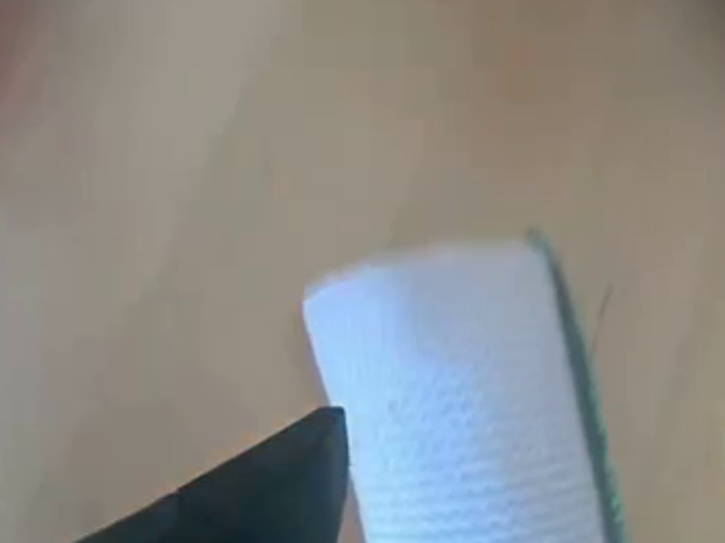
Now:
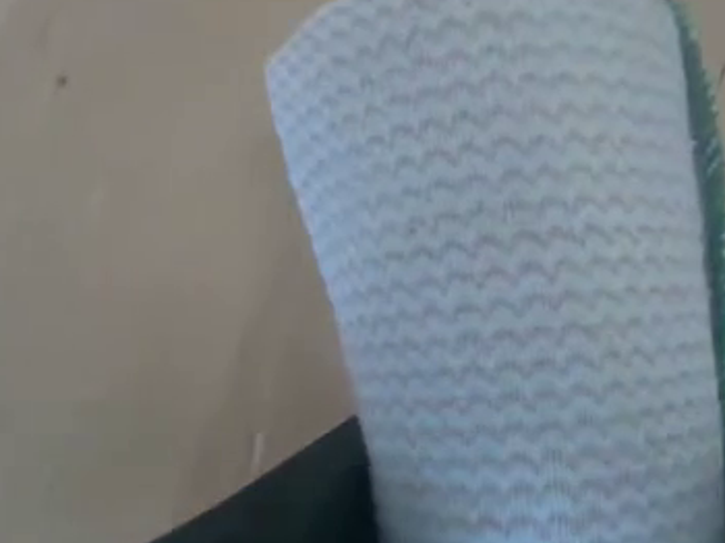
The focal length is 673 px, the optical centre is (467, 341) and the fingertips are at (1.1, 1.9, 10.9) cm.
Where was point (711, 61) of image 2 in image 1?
[591, 289]
